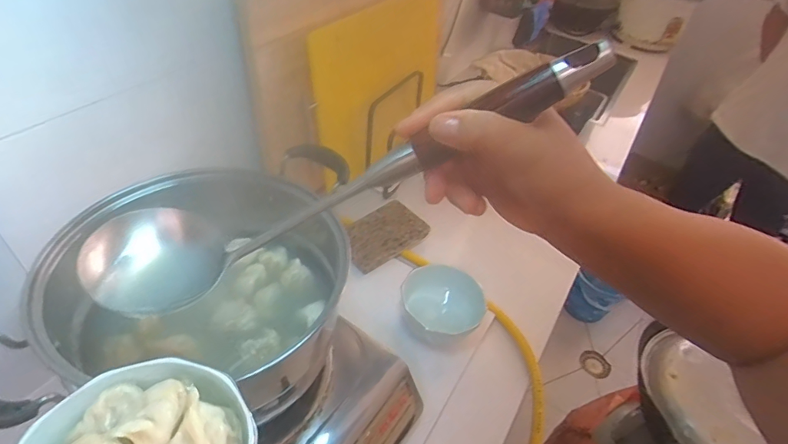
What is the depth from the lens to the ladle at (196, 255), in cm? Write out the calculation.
Opposite edges: (76, 259), (614, 65)
Real span across the view ~ 36.4 cm
Apparent span = sqrt((614 - 76)**2 + (259 - 65)**2) = 572 px
Focal length ~ 450 px
Distance from the camera = focal length * real span / apparent span = 450 * 36.4 / 572 = 28.6 cm
